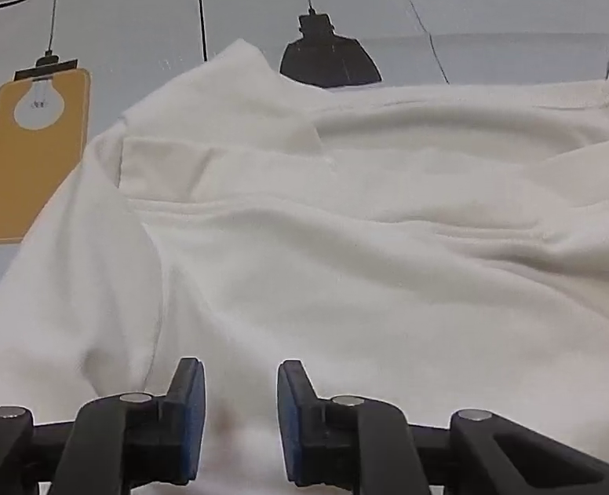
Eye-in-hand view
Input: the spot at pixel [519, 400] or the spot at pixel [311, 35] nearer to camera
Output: The spot at pixel [519, 400].
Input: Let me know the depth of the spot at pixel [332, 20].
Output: 354 mm.
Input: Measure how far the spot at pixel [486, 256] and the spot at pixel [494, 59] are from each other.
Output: 193 mm.
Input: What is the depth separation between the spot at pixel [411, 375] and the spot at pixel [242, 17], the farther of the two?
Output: 170 mm.
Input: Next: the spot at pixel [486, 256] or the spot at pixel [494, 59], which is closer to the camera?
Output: The spot at pixel [486, 256].
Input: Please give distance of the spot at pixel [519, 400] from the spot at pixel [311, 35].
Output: 253 mm.
